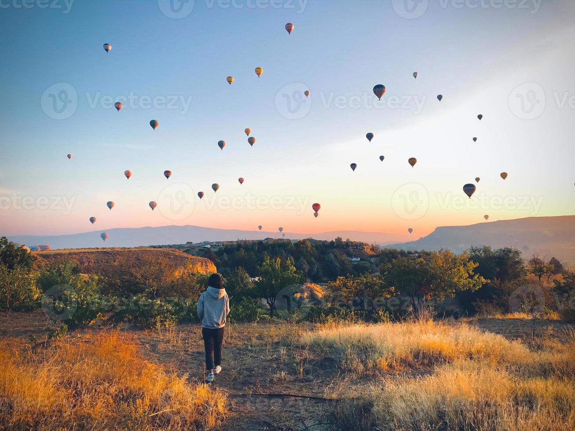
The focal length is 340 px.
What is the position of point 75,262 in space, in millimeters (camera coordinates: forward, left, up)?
(35906, 22469, -5001)

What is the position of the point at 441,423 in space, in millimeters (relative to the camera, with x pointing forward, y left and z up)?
(4922, -2238, -3013)

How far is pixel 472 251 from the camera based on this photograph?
31.1 metres

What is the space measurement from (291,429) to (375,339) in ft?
15.6

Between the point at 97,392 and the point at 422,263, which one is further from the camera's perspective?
the point at 422,263

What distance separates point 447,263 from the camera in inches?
765

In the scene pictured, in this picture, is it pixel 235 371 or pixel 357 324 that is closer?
pixel 235 371

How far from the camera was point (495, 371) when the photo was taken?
6949 millimetres

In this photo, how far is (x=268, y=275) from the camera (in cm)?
1972

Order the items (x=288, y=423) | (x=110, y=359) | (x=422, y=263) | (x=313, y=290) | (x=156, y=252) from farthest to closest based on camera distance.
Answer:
(x=156, y=252)
(x=313, y=290)
(x=422, y=263)
(x=110, y=359)
(x=288, y=423)

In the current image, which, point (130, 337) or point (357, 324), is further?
point (357, 324)

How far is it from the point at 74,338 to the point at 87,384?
4.03 m

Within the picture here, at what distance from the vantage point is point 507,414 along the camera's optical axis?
189 inches

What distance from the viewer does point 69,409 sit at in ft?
16.9

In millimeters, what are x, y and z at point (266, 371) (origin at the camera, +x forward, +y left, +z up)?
(7895, 491, -3636)

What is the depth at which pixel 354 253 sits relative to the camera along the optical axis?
6266 centimetres

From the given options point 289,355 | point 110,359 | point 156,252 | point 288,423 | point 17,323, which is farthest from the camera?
point 156,252

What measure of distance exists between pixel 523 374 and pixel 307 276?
39.8 m

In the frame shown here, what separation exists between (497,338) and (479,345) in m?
1.37

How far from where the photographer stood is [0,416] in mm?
4801

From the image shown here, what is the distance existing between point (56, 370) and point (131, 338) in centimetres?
427

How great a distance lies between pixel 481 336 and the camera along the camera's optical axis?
405 inches

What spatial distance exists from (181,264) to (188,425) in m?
30.9
